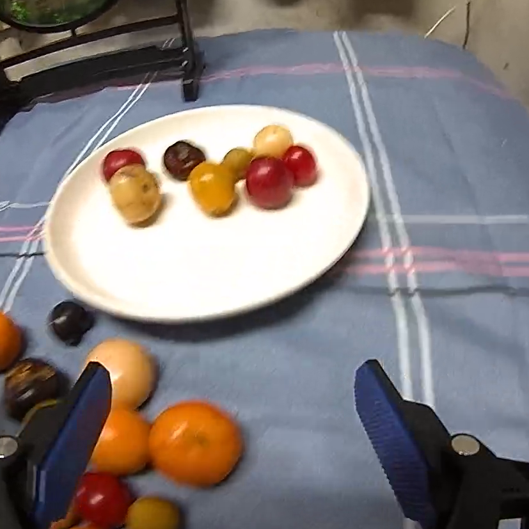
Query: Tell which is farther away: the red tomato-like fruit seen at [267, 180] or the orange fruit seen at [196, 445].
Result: red tomato-like fruit
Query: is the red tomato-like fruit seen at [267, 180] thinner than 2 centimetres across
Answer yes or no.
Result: No
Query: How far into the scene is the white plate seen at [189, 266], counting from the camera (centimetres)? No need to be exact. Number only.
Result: 28
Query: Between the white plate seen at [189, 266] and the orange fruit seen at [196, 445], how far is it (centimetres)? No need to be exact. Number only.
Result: 14
